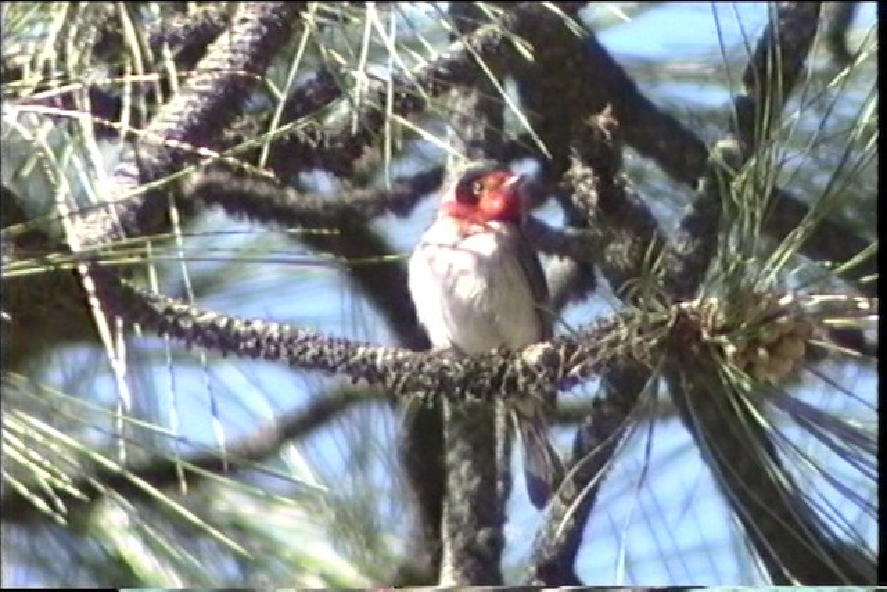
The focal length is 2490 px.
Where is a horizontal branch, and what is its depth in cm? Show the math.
Position in the image: (388, 359)
Endpoints: (106, 305), (646, 359)
Apparent size = √((646 - 106)² + (359 - 305)²) = 543 px
Actual size ≈ 19.4 cm
Depth = focal length × actual size / apparent size = 2490 × 19.4 / 543 = 89.0 cm
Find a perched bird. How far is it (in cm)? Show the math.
Position in the image: (489, 296)
Endpoints: (459, 173), (542, 506)
Apparent size = √((542 - 459)² + (506 - 173)²) = 343 px
Actual size ≈ 12.3 cm
Depth = focal length × actual size / apparent size = 2490 × 12.3 / 343 = 89.3 cm
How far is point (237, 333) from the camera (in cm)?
89.5
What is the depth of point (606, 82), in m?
0.92
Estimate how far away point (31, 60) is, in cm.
92.9
